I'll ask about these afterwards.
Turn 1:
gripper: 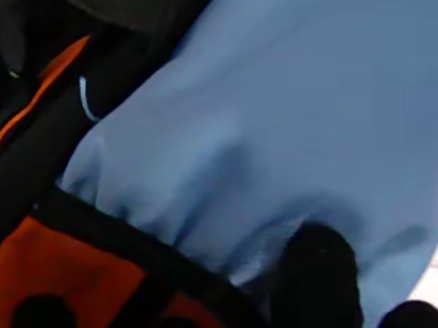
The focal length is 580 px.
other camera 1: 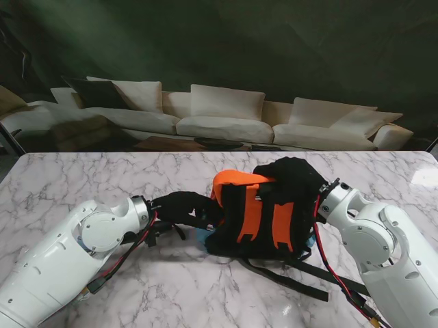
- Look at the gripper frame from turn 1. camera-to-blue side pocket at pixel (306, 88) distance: 13.3 cm
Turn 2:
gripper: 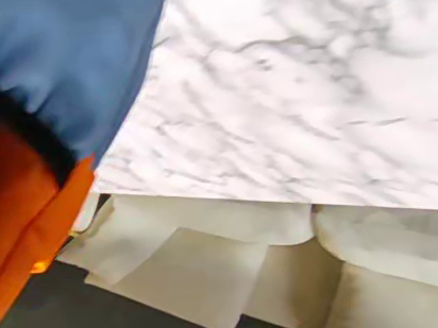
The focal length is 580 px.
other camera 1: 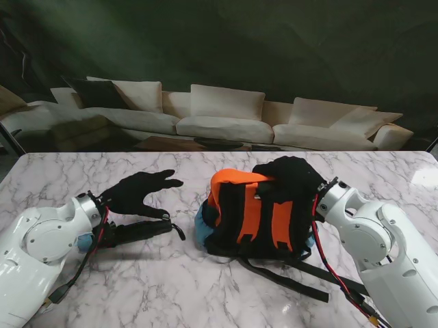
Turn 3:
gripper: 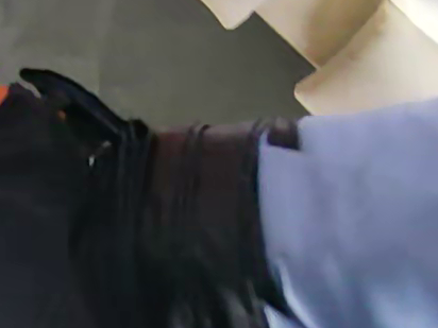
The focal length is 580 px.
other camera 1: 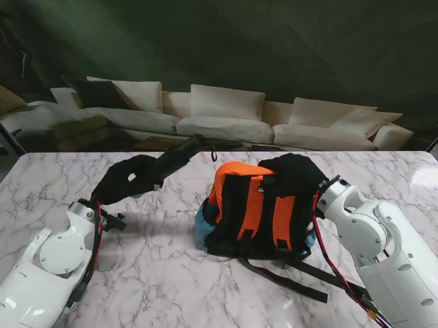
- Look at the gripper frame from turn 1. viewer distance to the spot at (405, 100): 13.9 cm
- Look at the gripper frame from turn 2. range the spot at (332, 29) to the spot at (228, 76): 9.4 cm
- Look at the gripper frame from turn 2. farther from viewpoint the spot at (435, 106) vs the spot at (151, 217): the spot at (151, 217)
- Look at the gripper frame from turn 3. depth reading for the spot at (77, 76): 82.5 cm
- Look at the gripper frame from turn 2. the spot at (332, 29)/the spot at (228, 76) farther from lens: the spot at (228, 76)
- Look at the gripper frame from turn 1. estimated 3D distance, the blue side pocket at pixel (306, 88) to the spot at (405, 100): 2.4 cm
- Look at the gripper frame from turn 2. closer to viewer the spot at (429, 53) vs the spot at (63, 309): the spot at (429, 53)
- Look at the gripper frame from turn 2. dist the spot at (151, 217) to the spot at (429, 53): 72.7 cm
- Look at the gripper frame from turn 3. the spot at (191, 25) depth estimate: 79.8 cm
